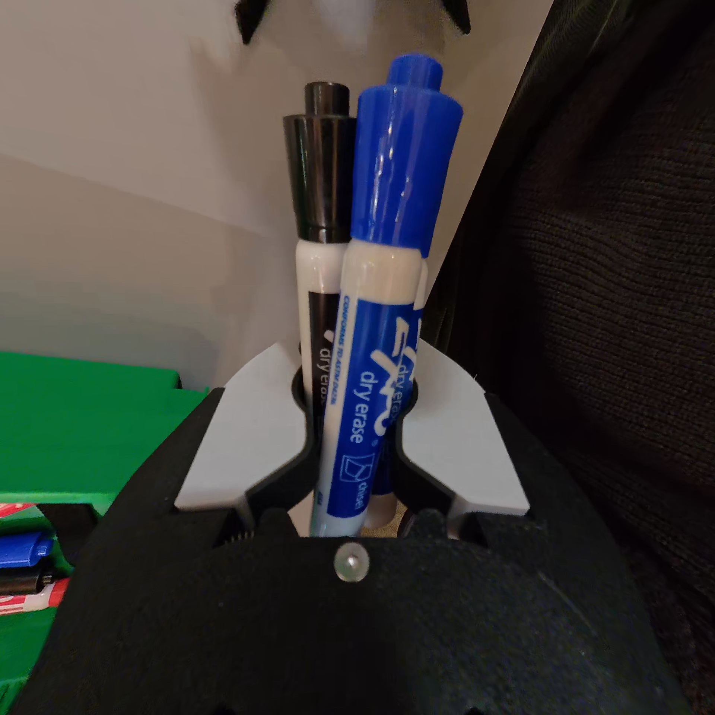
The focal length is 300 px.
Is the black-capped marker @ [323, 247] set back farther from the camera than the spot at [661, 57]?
No.

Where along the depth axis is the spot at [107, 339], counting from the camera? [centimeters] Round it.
Around 16cm.

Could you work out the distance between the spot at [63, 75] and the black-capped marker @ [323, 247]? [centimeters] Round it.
Around 15cm.

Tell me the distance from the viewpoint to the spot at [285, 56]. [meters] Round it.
Around 0.13m.

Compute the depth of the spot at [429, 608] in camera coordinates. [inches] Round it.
Around 2in.

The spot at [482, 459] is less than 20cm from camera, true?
Yes.

